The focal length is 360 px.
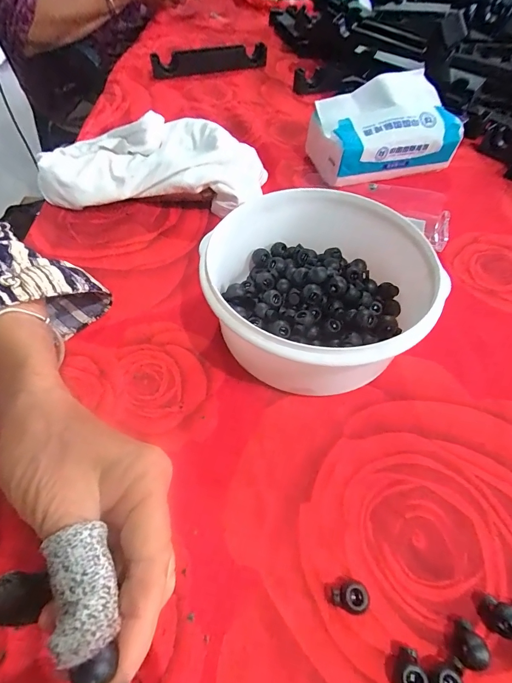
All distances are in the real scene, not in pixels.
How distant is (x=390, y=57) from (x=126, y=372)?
1.936 ft

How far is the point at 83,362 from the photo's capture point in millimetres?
277

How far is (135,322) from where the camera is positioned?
1.006 feet

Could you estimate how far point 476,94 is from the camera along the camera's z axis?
1.635ft

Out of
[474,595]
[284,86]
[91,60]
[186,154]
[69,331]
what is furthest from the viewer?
[91,60]

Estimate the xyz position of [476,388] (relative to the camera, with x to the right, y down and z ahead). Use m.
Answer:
(0.167, 0.036, 0.273)

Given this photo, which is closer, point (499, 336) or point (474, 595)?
point (474, 595)

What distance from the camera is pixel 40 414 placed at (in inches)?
6.68

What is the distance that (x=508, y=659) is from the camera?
0.607ft

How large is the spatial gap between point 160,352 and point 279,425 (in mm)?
112

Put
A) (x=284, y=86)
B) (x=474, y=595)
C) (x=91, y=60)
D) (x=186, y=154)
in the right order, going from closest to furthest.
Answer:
(x=474, y=595) < (x=186, y=154) < (x=284, y=86) < (x=91, y=60)

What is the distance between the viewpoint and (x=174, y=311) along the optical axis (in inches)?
12.52

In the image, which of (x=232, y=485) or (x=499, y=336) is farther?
(x=499, y=336)

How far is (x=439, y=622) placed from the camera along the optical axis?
0.194 meters

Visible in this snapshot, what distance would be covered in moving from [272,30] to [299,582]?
3.024 feet

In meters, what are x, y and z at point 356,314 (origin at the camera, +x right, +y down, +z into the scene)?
(0.077, -0.020, 0.276)

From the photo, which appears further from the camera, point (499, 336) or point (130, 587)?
point (499, 336)

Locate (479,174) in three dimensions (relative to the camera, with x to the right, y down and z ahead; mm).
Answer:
(282, -211, 455)

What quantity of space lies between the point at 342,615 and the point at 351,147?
0.408 meters

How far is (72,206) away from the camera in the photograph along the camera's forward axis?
376 mm

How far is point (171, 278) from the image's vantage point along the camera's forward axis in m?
0.344

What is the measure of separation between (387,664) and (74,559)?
16.5 cm

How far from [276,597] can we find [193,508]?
0.067 meters
